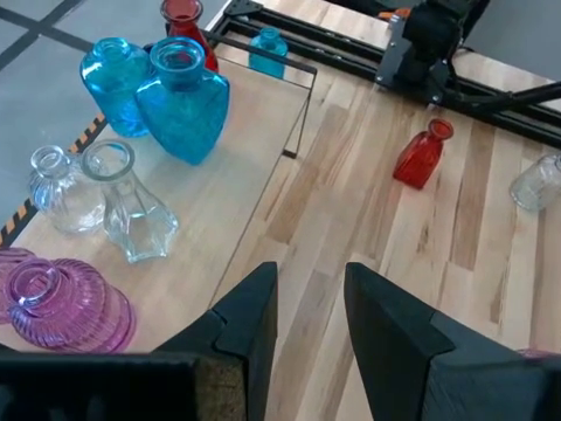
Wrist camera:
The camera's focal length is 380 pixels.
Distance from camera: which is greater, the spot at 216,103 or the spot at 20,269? the spot at 216,103
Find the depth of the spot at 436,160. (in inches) 22.2in
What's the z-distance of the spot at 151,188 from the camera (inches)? 15.7in
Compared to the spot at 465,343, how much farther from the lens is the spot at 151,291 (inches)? 11.3in
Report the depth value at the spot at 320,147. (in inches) 25.0in
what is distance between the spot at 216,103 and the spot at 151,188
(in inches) 4.6in
